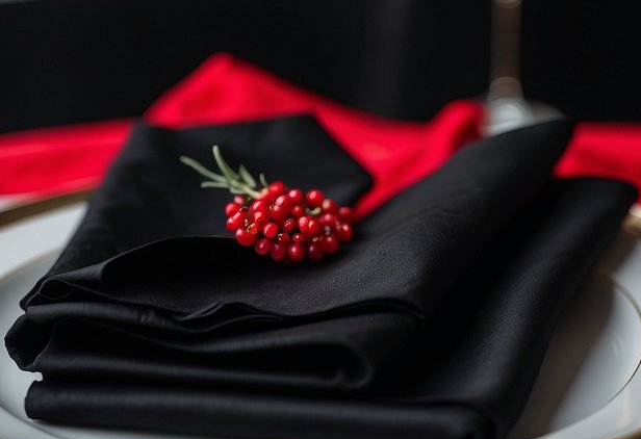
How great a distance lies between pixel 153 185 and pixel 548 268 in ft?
0.79

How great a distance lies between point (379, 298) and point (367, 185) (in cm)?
23

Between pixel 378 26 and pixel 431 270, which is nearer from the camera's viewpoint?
pixel 431 270

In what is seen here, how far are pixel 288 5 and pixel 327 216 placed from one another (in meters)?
2.31

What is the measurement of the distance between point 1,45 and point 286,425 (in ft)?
7.47

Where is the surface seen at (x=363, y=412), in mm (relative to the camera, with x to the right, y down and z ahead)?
(18, 80, 539)

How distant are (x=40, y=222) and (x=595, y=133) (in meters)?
0.59

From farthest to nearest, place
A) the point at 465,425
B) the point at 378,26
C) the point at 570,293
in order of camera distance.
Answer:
the point at 378,26 > the point at 570,293 > the point at 465,425

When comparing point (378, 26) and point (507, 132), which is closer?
point (507, 132)

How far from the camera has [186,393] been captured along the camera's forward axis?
1.84ft

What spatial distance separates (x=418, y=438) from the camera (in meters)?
0.53

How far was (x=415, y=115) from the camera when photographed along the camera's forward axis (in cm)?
245

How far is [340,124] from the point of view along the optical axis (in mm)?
1217

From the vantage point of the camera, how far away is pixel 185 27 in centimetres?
277

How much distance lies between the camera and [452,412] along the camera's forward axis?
0.53 metres

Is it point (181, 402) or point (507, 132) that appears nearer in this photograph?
point (181, 402)

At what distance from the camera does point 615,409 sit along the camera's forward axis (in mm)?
576

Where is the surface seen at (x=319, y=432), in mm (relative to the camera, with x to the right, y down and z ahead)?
(0, 89, 545)

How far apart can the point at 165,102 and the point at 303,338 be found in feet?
2.25

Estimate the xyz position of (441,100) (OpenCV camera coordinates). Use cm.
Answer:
(23, -23, 250)

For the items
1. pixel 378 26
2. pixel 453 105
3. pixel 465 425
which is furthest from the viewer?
pixel 378 26

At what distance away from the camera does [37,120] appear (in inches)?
95.7

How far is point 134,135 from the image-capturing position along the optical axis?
0.83 meters
